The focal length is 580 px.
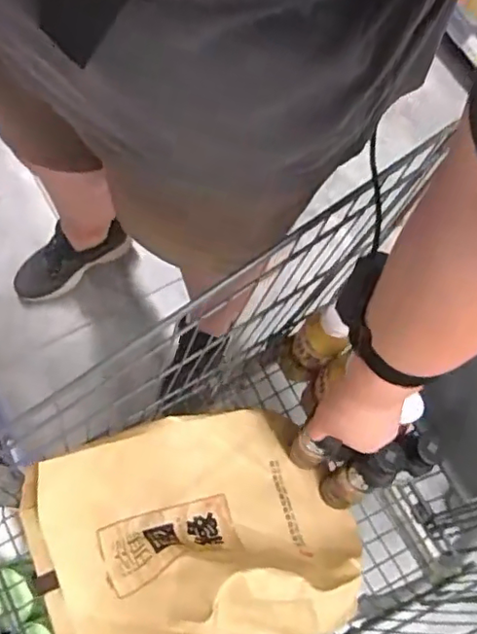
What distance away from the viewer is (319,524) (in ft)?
2.492

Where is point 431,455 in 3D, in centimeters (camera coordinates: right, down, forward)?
(22.4, 16.2, 68.1)

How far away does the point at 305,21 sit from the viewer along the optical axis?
33.0cm

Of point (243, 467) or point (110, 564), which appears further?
point (243, 467)

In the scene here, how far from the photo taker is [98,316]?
4.211 feet

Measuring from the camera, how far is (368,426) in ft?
1.844

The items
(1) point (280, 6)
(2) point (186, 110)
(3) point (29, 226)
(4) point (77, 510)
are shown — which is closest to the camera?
(1) point (280, 6)

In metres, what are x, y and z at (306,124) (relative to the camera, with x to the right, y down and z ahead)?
(0.043, -0.124, 0.397)

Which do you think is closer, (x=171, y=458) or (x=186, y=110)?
(x=186, y=110)

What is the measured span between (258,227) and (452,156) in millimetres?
215

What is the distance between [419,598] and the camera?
0.736 metres

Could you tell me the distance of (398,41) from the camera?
37.4 cm

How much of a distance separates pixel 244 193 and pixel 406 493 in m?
0.546

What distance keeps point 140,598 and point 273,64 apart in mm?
559

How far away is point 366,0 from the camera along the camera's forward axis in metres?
0.328

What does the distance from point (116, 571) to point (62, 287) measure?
800 millimetres

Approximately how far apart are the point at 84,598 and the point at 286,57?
56.2 centimetres

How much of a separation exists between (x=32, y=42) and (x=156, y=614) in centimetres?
56.1

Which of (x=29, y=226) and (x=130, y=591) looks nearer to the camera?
(x=130, y=591)

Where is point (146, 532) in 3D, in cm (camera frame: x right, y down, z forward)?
(-11.4, 26.8, 69.7)

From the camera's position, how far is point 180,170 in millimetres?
444

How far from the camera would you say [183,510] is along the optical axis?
72.3 cm

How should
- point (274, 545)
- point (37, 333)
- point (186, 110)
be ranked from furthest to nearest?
point (37, 333) → point (274, 545) → point (186, 110)
